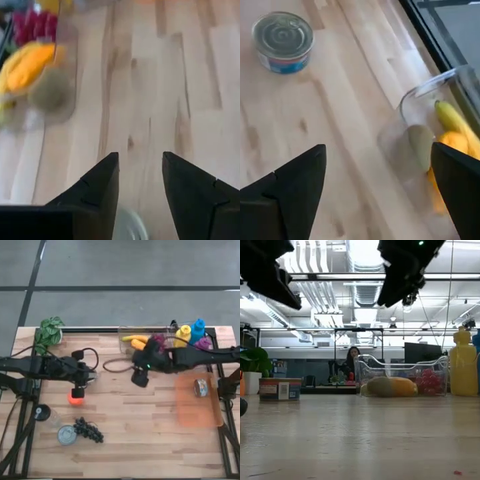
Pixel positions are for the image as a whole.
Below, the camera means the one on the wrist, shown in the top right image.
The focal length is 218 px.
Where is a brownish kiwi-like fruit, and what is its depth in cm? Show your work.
Location: (420, 143)
Edge pixels: (418, 124), (428, 170)
Span in pixels = √((428 − 418)² + (170 − 124)²) = 47 px
Actual span ≈ 6.4 cm
Depth = focal length × actual span / span in pixels = 218 × 6.4 / 47 = 29.7 cm
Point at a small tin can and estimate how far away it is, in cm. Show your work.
Location: (282, 40)
Edge pixels: (253, 42), (313, 42)
Span in pixels = 313 − 253 = 60 px
Actual span ≈ 8.1 cm
Depth = focal length × actual span / span in pixels = 218 × 8.1 / 60 = 29.4 cm
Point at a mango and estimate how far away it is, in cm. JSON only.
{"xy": [454, 140], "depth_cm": 31.1}
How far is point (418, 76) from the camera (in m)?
0.40
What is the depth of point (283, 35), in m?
0.31
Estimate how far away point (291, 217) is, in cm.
6.7
